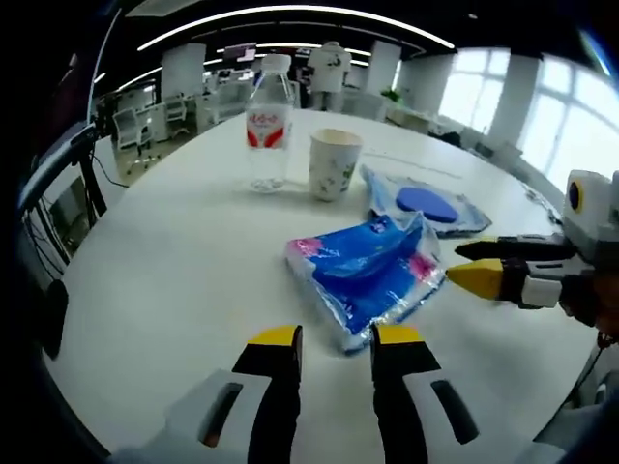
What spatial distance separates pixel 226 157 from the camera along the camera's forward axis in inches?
13.21

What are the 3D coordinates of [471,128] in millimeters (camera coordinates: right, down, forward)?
(2386, -1873, 2502)

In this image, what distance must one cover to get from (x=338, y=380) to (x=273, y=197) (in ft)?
0.71

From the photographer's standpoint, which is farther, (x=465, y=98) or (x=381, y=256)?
(x=465, y=98)

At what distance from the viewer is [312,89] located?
200.2cm

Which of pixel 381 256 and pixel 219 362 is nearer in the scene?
pixel 219 362

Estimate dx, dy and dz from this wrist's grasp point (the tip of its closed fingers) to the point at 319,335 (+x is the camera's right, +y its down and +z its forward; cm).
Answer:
(-0.5, 1.9, 1.1)

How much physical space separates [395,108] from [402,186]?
10.669 feet

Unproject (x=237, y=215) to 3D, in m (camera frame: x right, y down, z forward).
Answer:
(-0.106, -0.027, 0.218)

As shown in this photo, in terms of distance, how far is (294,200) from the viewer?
0.833 ft

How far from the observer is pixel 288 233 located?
209mm

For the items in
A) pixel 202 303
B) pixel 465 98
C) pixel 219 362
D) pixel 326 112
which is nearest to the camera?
pixel 219 362

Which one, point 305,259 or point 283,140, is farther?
point 283,140

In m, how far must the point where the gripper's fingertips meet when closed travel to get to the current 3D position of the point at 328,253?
0.07

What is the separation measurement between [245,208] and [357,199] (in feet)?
0.49

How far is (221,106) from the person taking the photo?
6.419 feet

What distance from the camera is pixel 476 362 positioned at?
12.4 cm

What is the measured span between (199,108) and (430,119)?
11.553 ft

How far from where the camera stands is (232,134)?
0.45 m

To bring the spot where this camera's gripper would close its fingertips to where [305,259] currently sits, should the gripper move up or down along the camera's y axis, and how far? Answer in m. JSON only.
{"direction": "up", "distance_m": 0.035}

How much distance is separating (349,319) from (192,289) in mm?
130

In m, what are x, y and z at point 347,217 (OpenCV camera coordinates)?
(0.021, -0.026, 0.244)

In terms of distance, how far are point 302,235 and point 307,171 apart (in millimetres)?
154

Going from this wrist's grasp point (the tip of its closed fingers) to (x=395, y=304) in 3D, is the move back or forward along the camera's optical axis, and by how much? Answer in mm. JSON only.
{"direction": "forward", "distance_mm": 34}

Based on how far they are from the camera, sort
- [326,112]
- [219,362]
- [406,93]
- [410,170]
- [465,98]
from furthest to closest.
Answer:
1. [406,93]
2. [465,98]
3. [326,112]
4. [410,170]
5. [219,362]

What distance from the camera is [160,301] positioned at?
4.85 inches

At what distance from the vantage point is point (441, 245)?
0.23 meters
